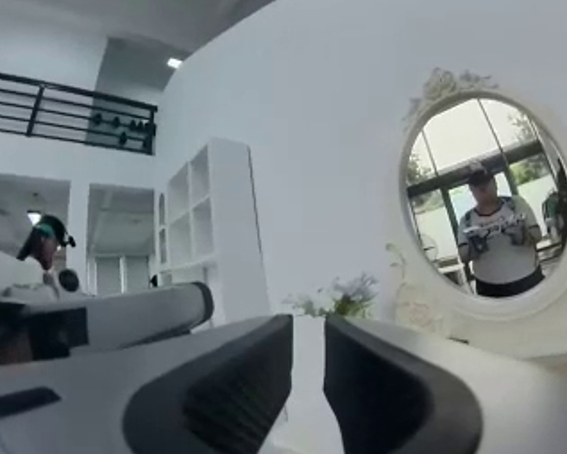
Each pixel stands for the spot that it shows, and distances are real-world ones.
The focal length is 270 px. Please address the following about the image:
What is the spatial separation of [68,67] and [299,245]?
4775 millimetres

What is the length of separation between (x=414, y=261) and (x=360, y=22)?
36.92 inches

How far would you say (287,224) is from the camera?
116.6 centimetres

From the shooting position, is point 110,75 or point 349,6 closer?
point 349,6

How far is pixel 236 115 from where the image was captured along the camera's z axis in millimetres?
1565

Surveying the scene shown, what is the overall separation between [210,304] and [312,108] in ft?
3.51

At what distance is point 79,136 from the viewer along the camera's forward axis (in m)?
3.08

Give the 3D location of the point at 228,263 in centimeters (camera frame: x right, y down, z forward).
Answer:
(-24.8, 16.7, 122.2)

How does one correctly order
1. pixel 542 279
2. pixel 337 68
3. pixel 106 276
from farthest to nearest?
pixel 106 276
pixel 337 68
pixel 542 279

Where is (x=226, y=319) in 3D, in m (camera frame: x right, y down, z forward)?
(-0.244, 0.395, 1.149)

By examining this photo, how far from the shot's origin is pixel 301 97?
111.7 centimetres

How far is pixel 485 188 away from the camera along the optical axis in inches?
23.11

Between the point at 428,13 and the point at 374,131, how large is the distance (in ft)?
1.51

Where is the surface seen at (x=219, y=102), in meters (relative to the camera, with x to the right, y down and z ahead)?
(-0.485, -0.887, 1.805)

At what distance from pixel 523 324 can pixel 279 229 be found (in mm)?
943

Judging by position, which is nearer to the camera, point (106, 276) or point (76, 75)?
point (76, 75)

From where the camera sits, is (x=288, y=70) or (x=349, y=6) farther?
(x=288, y=70)

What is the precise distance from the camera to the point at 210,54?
6.834 feet

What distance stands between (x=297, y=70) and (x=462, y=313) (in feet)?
3.88

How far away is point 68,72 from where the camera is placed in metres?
3.20

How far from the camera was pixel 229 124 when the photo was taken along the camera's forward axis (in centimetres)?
163.3

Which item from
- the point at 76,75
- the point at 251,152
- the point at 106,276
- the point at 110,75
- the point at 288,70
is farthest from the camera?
the point at 106,276

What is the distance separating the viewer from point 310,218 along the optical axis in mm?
1060
